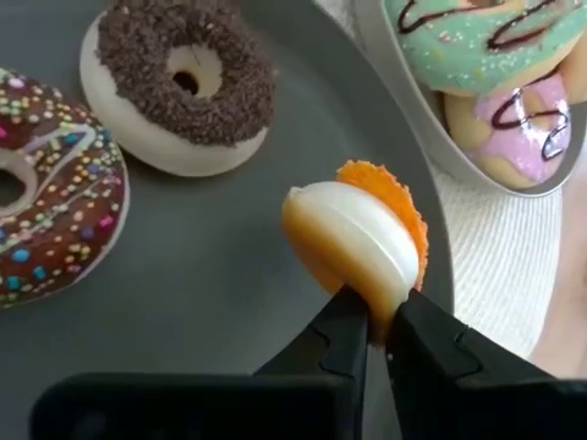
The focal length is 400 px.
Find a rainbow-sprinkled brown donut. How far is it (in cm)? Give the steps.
Position in the image: (3, 183)
Opposite edges: (28, 78), (28, 300)
Size in pixels = 300 - 78 = 222 px
True size ≈ 4.6 cm
Distance from the camera = focal length · true size / size in pixels = 400 · 4.6 / 222 = 8.3 cm
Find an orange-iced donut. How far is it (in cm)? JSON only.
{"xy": [360, 242], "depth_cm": 9.3}
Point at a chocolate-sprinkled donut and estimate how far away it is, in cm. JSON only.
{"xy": [185, 83], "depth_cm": 11.4}
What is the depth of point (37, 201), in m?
0.08
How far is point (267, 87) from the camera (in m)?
0.12
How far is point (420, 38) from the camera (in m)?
0.16
